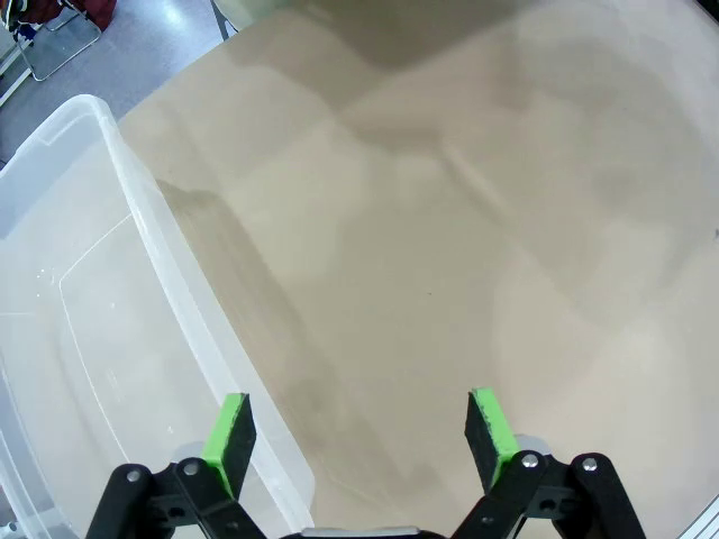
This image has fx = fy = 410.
[request] Compare the depth of the surface at (55, 378) and the surface at (352, 501). Which is farther?
[reply] The surface at (55, 378).
[request] Quick one: depth of the surface at (344, 428)?
[reply] 25.0 cm.
[request] For this image, determine the depth of the surface at (593, 79).
[reply] 27.5 cm.
[request] How far is the surface at (415, 261) from me, looking through this camera?
[reply] 26.5 cm.
